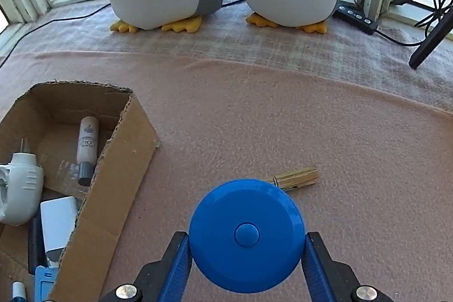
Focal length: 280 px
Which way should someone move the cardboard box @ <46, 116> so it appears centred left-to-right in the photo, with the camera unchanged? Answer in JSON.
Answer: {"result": "right"}
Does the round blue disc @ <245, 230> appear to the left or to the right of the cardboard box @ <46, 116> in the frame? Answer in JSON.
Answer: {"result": "right"}
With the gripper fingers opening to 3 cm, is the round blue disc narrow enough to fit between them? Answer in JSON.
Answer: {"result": false}
